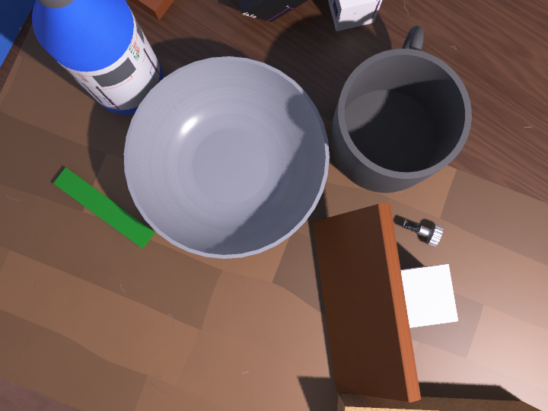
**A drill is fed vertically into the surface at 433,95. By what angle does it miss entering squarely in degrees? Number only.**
89

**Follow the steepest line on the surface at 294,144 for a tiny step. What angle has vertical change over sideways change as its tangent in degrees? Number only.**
42

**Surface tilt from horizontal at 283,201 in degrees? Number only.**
40

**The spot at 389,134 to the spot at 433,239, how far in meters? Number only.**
0.10

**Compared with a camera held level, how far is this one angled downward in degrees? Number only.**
83

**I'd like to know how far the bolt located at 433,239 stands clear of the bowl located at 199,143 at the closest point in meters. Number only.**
0.08

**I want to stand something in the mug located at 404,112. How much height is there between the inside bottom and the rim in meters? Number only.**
0.08

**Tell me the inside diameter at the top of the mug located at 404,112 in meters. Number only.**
0.09

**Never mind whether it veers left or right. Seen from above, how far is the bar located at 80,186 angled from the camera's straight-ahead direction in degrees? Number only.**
52

